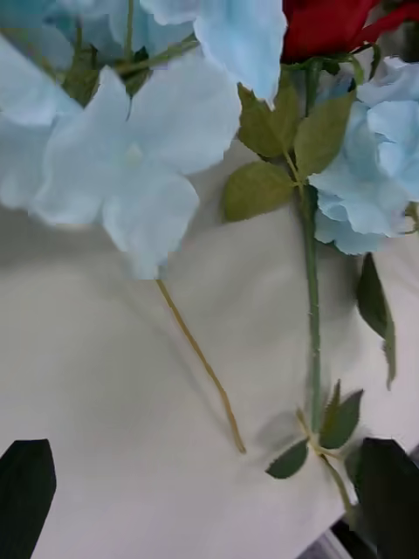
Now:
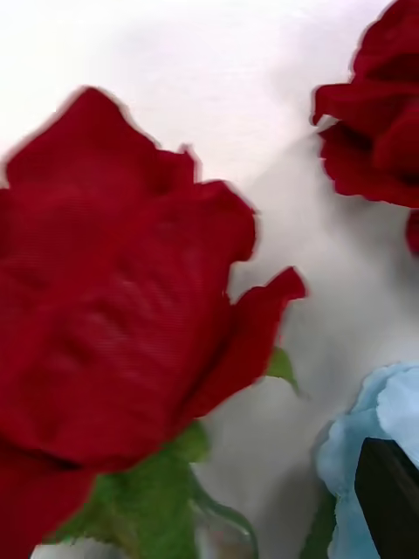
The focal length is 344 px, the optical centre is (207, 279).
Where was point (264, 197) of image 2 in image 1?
out of view
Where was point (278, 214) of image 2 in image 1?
out of view
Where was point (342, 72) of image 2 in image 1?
out of view
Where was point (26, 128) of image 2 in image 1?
out of view
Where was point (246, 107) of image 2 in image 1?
out of view
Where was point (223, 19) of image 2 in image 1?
out of view
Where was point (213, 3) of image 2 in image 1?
out of view
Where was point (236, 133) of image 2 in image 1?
out of view
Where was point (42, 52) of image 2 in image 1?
out of view
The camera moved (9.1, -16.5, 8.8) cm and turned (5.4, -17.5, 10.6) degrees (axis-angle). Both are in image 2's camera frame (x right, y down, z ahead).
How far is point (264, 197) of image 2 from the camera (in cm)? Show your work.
In image 1: out of view, so can't triangulate
Depth by eye ~ 12.0 cm
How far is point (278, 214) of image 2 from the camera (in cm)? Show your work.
In image 1: out of view, so can't triangulate
Depth by eye ~ 12.1 cm
